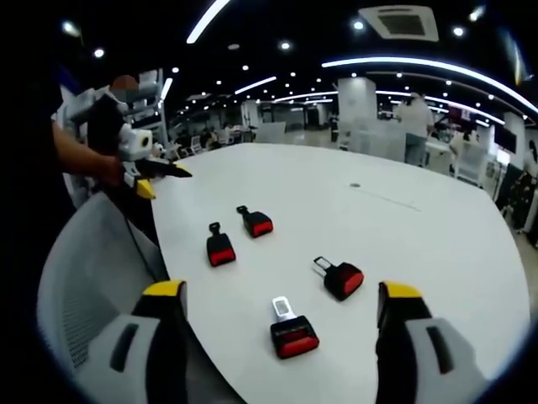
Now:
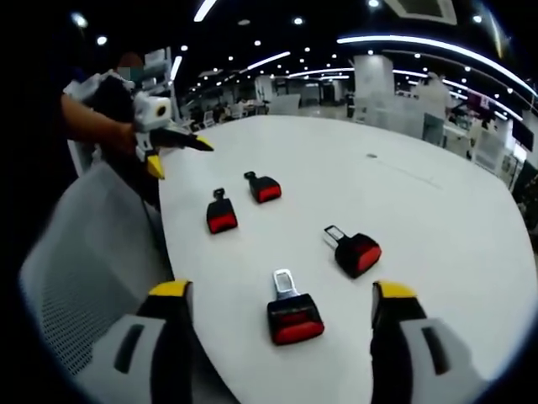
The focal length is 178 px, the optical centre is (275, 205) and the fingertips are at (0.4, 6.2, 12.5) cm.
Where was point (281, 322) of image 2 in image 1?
[283, 340]
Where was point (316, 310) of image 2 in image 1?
[311, 328]
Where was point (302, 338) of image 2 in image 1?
[301, 351]
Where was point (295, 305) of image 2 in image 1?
[293, 325]
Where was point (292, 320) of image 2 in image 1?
[292, 337]
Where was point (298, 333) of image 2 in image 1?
[298, 347]
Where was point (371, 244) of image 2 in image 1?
[355, 271]
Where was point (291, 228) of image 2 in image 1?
[284, 260]
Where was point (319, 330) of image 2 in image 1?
[315, 344]
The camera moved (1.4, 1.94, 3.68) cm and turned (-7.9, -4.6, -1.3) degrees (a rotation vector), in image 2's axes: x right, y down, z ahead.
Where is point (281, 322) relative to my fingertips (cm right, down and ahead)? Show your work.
Same point in image 1: (283, 340)
Lens distortion: too large to triangulate
Depth ≈ 13.9 cm
Right of the camera ≈ 0.5 cm
Down from the camera ≈ 10.8 cm
From the fingertips = (right, down, depth) − fingertips = (0.5, 10.8, 13.9) − (0.4, 6.2, 12.5) = (0.1, 4.6, 1.4) cm
Would closing now pinch that exact spot? no
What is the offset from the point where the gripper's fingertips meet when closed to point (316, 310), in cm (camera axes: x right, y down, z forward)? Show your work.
Same point in image 1: (311, 328)
Lens distortion: too large to triangulate
Depth ≈ 14.5 cm
Right of the camera ≈ 3.9 cm
Down from the camera ≈ 10.0 cm
From the fingertips = (right, down, depth) − fingertips = (3.9, 10.0, 14.5) − (0.4, 6.2, 12.5) = (3.5, 3.8, 2.0) cm
Would closing now pinch that exact spot? no
